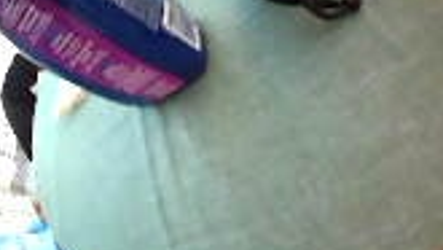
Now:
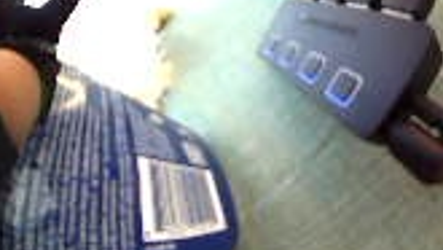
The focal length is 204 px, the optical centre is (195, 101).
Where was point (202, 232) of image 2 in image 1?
[180, 35]
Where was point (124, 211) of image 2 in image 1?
[149, 5]
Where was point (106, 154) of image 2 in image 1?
out of view
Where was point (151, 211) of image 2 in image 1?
[159, 12]
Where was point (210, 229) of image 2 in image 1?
[185, 38]
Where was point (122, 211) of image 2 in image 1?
[148, 4]
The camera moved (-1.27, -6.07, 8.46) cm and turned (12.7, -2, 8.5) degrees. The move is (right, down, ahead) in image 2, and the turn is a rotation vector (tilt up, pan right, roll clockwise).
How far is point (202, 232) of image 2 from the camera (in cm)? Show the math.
Same point in image 1: (180, 35)
Lens distortion: too large to triangulate
Estimated depth ≈ 6.5 cm
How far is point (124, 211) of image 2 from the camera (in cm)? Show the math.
Same point in image 1: (149, 5)
Lens distortion: too large to triangulate
Estimated depth ≈ 5.1 cm
